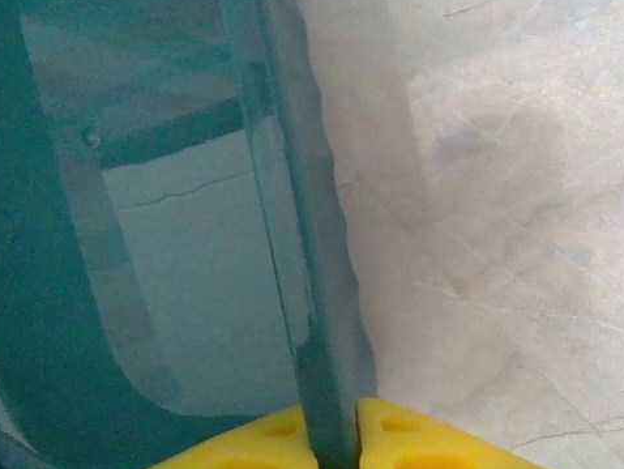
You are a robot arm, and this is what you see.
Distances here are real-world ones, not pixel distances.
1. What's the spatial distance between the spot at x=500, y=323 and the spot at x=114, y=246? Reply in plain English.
About 4.3 inches apart.
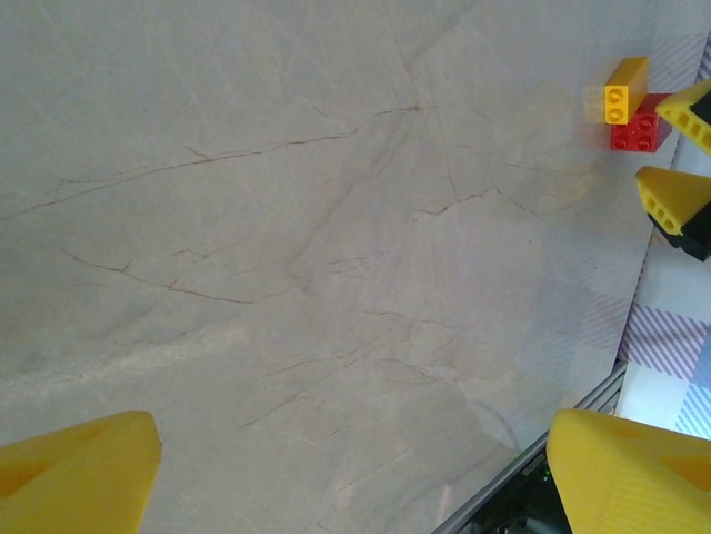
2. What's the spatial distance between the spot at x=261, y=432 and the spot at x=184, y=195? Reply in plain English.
About 3.9 inches apart.
